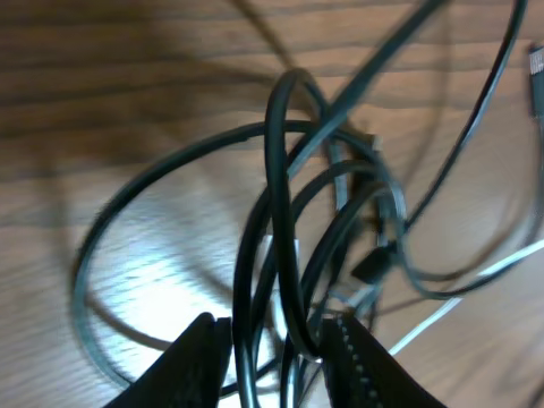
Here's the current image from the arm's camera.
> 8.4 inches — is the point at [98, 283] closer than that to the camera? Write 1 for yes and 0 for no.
1
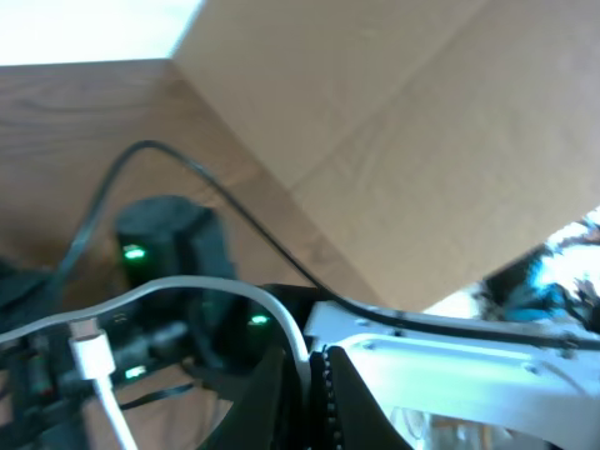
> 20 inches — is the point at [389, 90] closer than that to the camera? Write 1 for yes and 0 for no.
0
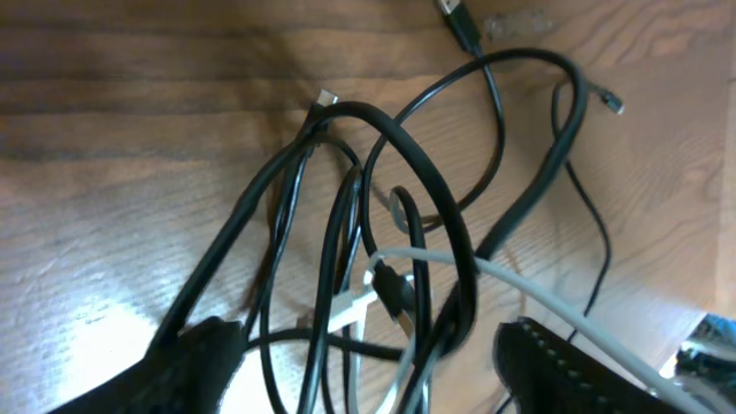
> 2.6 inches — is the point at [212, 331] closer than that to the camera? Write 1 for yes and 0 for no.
0
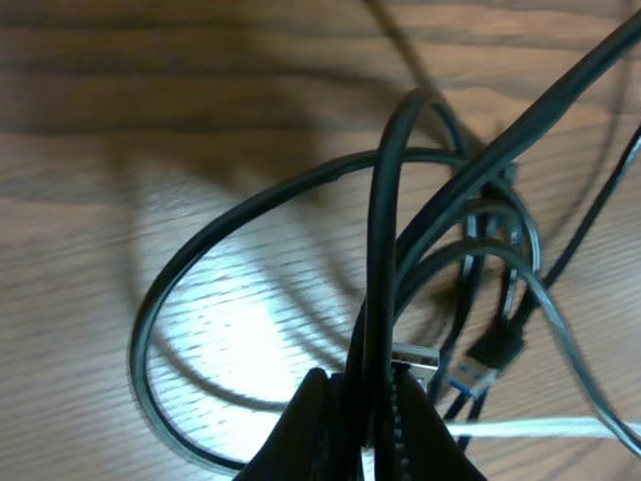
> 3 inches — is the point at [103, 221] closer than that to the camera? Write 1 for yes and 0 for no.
0
